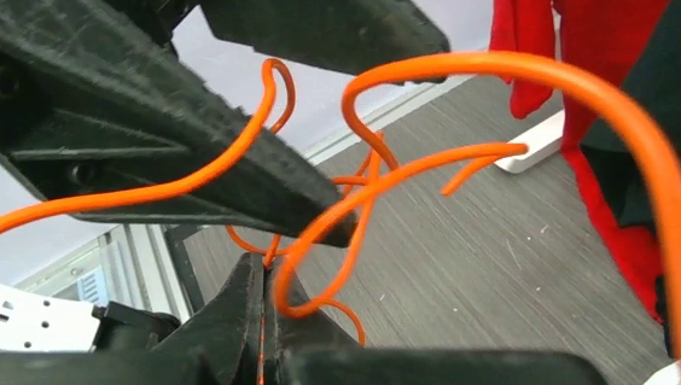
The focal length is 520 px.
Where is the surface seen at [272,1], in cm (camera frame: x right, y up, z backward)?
(-1.8, 5.0, -13.5)

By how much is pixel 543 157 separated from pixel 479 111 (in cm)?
11.0

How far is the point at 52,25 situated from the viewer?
0.085 meters

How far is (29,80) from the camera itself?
10.8 centimetres

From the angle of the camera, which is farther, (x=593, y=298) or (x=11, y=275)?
(x=11, y=275)

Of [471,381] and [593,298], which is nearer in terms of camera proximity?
[471,381]

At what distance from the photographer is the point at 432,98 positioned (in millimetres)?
701

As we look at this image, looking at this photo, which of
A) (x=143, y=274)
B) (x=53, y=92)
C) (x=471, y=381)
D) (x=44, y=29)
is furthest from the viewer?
(x=143, y=274)

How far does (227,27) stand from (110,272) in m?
0.575

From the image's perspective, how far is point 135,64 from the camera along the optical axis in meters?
0.091

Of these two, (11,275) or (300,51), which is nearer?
(300,51)

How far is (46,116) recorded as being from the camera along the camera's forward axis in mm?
115

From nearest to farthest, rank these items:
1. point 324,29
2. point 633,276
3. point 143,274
point 324,29
point 633,276
point 143,274

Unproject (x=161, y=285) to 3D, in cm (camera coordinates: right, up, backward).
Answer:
(-21.6, -11.2, -60.3)

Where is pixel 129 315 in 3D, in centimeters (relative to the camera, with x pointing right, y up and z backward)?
(-16.8, -9.8, -39.6)

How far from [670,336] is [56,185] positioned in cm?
44.3

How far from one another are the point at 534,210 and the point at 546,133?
9.0 cm

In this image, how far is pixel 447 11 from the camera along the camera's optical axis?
0.742 m

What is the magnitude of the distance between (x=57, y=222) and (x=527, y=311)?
1.856 ft

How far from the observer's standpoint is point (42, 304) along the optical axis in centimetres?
36.7

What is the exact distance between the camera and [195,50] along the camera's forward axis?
608 millimetres

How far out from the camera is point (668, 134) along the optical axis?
0.236 m

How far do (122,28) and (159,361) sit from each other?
0.077m
